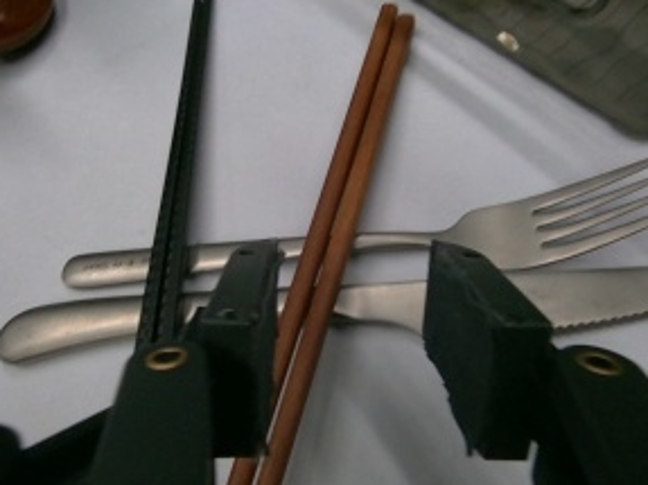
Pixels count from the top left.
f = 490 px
1. Estimate the camera's range to the steel knife @ (615,285). Use a full sentence.
The distance from the camera to the steel knife @ (615,285) comes out to 14.0 cm.
2. Judging from the image, how far is point (222,240) from the black chopsticks @ (181,163)? Use a full sentence.
The estimated distance from the black chopsticks @ (181,163) to point (222,240) is 3.5 cm.
3. Looking from the camera, how much further away is the brown chopsticks @ (339,197) than point (68,436)? Use a full sentence.
From the camera, the brown chopsticks @ (339,197) are more distant than point (68,436) by 9.6 cm.
4. At what distance from the camera does the black chopsticks @ (181,163) appear? Use a full sentence.
Relative to the camera, the black chopsticks @ (181,163) sit at a depth of 17.6 cm.
